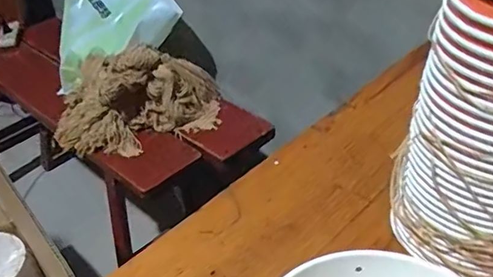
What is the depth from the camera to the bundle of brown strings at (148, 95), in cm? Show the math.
Opposite edges: (54, 131), (220, 94)
Actual size across the line of sight ≈ 36.9 cm
Size in the image = √((220 - 54)² + (131 - 94)²) = 170 px
Focal length ≈ 480 px
Distance from the camera = focal length × actual size / size in the image = 480 × 36.9 / 170 = 104.2 cm
